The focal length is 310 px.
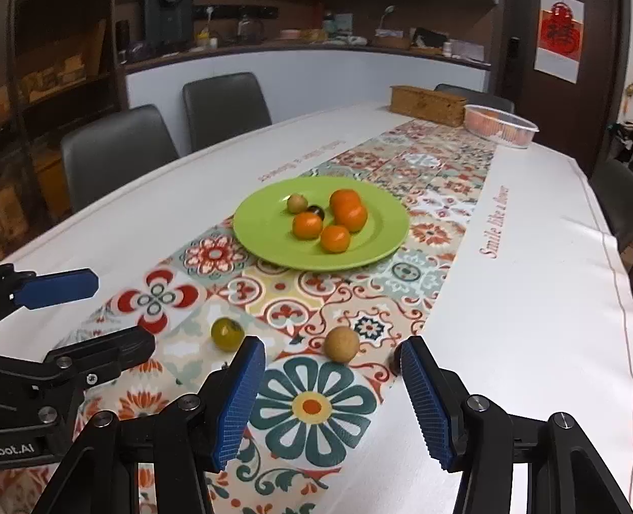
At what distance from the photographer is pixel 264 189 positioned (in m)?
0.447

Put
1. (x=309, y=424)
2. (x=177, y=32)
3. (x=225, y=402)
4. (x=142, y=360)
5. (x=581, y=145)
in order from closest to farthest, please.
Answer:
(x=225, y=402) → (x=142, y=360) → (x=309, y=424) → (x=177, y=32) → (x=581, y=145)

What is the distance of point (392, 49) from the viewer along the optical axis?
1.711 meters

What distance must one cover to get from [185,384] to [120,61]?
4.403ft

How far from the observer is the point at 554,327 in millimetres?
258

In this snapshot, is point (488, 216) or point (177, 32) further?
point (177, 32)

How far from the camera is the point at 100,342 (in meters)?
0.104

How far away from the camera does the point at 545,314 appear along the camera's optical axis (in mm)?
272

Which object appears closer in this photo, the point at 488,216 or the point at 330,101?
the point at 488,216

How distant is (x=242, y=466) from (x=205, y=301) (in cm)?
17.0

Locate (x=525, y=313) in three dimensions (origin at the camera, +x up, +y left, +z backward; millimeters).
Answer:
(-61, -223, -277)

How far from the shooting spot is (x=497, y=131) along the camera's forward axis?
0.768 meters

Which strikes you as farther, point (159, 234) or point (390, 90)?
point (390, 90)

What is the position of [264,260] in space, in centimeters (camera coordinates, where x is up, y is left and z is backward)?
(-0.4, 5.3, -31.9)

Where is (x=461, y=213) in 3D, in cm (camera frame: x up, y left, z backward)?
(6.7, -22.1, -43.9)

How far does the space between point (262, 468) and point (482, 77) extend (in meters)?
2.073

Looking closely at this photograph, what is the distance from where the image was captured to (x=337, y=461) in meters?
0.179

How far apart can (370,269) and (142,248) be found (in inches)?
11.67

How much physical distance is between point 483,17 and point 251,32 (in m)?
1.512

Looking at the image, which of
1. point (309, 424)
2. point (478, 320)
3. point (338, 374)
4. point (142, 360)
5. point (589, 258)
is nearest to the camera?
point (142, 360)

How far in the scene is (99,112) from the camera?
97.0 centimetres

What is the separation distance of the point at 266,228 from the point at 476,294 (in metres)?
0.262

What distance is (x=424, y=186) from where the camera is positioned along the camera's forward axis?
511 mm
